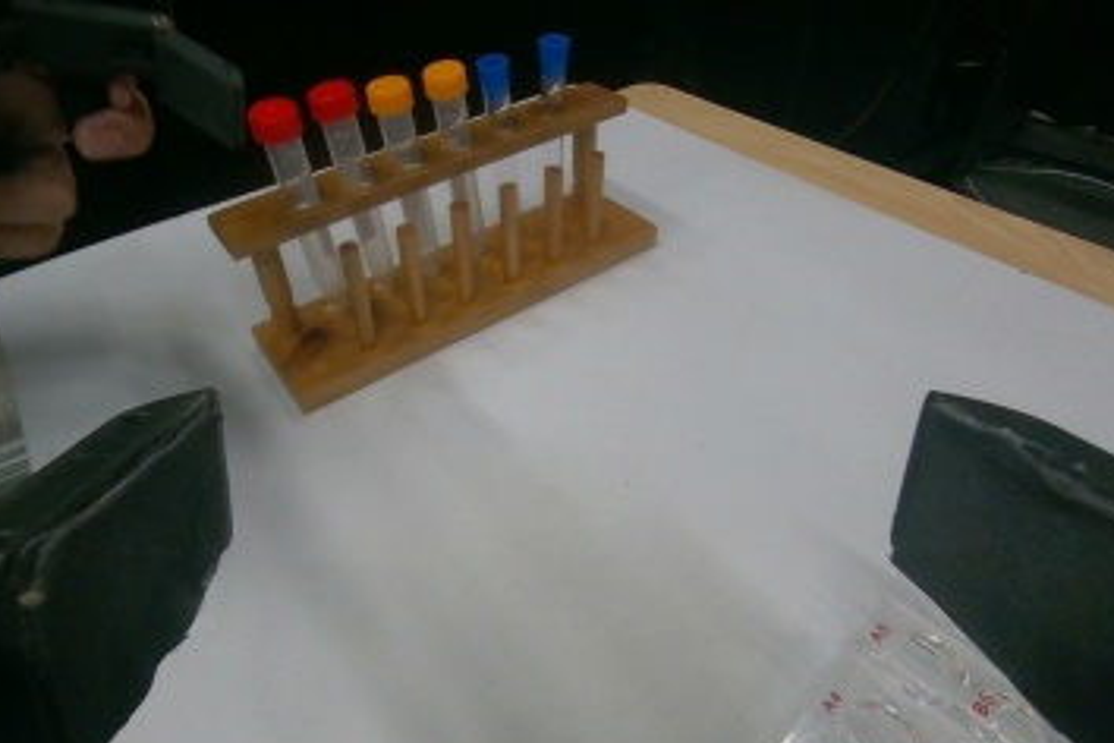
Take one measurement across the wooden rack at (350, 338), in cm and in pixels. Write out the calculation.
Actual size ≈ 19.5 cm
Edges: (273, 307), (601, 178)
Apparent size = √((601 - 273)² + (307 - 178)²) = 352 px
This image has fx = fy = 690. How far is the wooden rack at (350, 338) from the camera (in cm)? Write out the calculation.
Depth = focal length × actual size / apparent size = 690 × 19.5 / 352 = 38.2 cm
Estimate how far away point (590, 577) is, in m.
0.265
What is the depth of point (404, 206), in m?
0.352
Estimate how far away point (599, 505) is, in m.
0.289
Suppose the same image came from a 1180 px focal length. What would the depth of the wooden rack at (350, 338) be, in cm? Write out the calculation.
Depth = focal length × actual size / apparent size = 1180 × 19.5 / 352 = 65.4 cm
